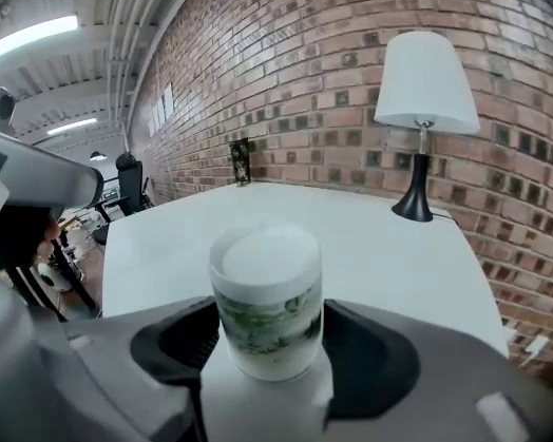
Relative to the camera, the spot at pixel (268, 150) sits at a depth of 0.635 m.
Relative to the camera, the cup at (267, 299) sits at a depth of 0.061 m.
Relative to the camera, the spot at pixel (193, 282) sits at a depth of 0.177 m.
